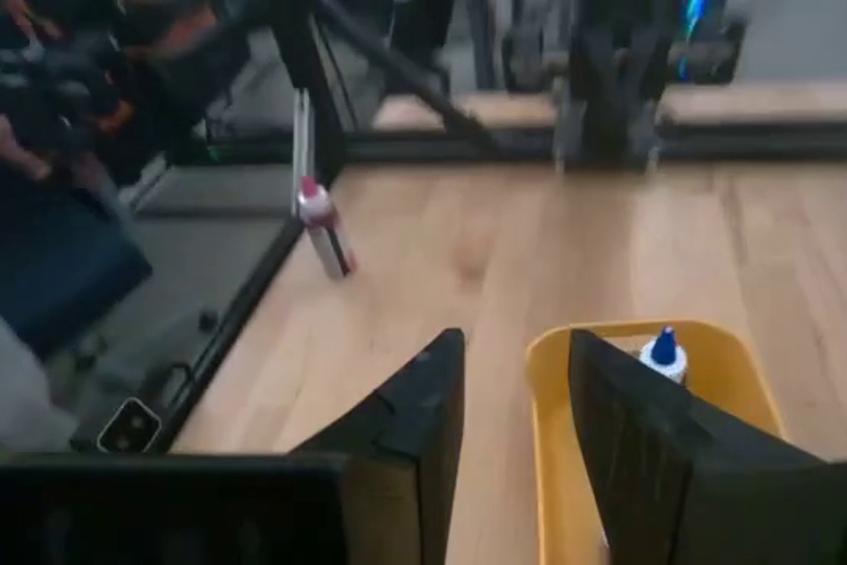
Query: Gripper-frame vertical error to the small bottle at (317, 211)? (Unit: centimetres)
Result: Go 5.2 centimetres down.
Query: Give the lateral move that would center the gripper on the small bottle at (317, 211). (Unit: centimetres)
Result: Roughly 15.6 centimetres left.
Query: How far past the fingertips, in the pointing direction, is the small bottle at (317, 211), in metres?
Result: 0.384 metres ahead.
